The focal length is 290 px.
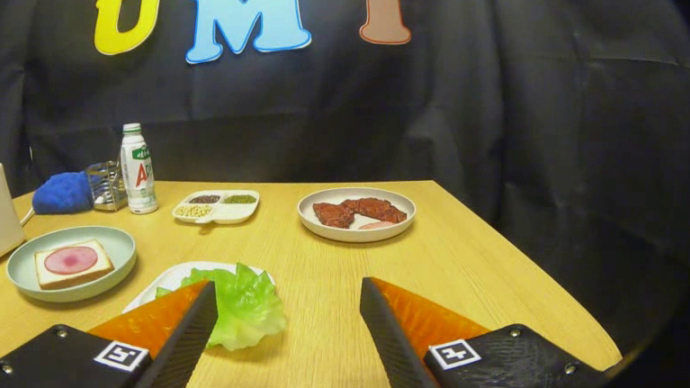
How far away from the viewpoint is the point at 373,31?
0.565 meters

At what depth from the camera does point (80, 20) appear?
453mm

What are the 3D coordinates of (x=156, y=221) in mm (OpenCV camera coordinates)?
(-307, 60, 414)

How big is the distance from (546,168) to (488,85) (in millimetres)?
275

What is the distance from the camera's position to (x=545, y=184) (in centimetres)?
59.3

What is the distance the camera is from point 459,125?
2.236 feet

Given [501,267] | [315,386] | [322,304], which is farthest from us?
[501,267]

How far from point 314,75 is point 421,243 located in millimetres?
473

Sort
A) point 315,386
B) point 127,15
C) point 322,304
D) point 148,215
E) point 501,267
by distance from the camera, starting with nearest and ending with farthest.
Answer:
point 315,386 → point 322,304 → point 501,267 → point 148,215 → point 127,15

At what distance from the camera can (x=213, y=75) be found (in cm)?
59.3

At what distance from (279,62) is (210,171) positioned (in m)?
0.357

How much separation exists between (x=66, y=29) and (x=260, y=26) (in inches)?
27.88

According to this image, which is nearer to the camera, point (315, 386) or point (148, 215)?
point (315, 386)

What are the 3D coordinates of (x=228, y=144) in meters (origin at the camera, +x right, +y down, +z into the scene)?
(-0.281, -0.136, 0.663)

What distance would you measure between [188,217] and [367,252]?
10.89 inches

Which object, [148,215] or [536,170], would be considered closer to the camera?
[148,215]

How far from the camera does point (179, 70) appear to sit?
1.918 ft

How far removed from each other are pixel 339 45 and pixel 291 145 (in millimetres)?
289

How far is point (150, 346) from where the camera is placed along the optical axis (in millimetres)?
69

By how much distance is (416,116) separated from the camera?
665mm

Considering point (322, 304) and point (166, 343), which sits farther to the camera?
point (322, 304)

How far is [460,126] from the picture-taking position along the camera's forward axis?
68.2 cm

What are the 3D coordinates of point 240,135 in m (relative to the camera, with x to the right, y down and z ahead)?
(-0.246, -0.158, 0.655)
